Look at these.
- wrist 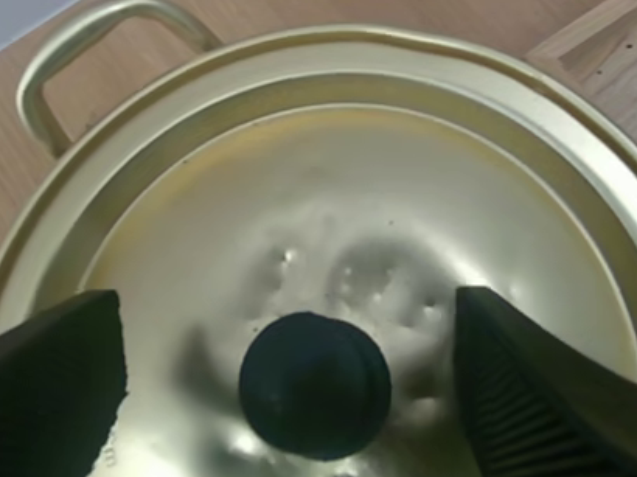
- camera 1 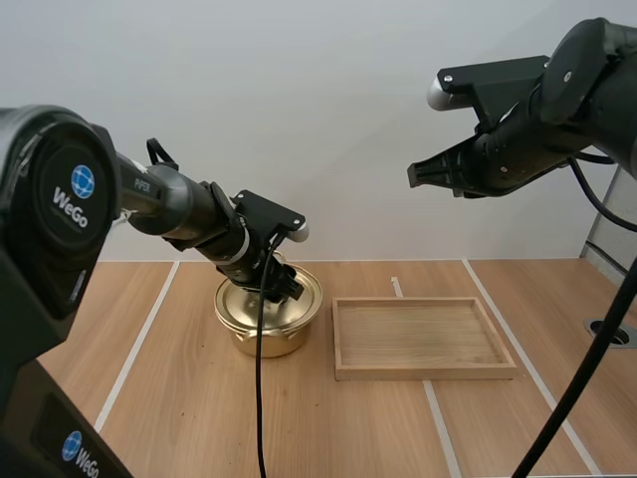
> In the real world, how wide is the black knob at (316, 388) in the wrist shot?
~3.0 cm
